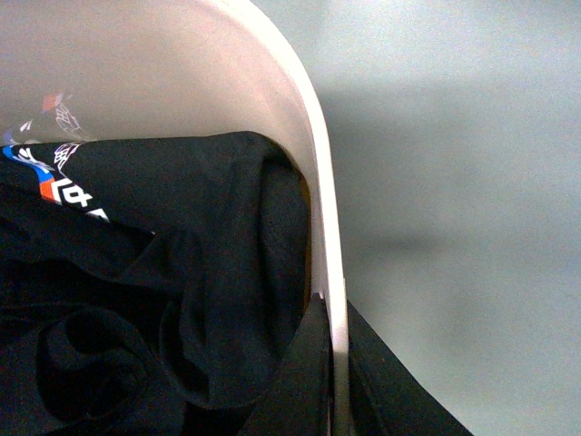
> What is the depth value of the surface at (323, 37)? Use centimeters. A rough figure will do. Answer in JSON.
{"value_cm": 33}
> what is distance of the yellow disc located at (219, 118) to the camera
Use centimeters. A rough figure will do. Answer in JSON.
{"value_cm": null}
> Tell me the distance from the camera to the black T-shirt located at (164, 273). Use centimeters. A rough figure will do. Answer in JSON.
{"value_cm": 22}
